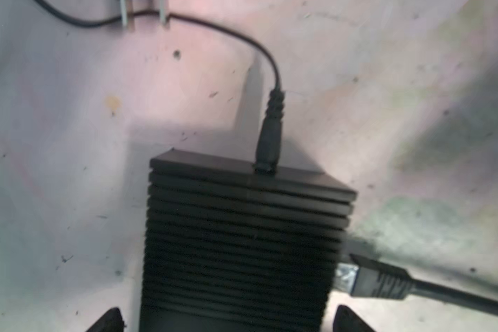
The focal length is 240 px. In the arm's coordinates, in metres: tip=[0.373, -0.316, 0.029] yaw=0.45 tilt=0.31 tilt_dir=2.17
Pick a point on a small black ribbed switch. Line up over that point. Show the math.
Small black ribbed switch: at (245, 242)
Going straight down, the gripper lands at: (224, 317)
Gap right in the picture ≈ 0.008 m
Gap up in the picture ≈ 0.034 m
Picture right, in the arm's axes = (cos(yaw), sin(yaw)) = (cos(0.45), sin(0.45)) = (0.900, 0.435)
Picture up, in the arm's axes = (-sin(yaw), cos(yaw)) = (-0.435, 0.900)
Move = gap right * picture right + gap up * picture up = 0.008 * (0.900, 0.435) + 0.034 * (-0.435, 0.900) = (-0.008, 0.034) m
New position = tip + move = (0.373, -0.316) + (-0.008, 0.034) = (0.365, -0.282) m
Length of the move = sqrt((-0.008)^2 + 0.034^2) = 0.035 m
Lined up before the move (within 0.02 m)? 0.035 >= 0.02, so no
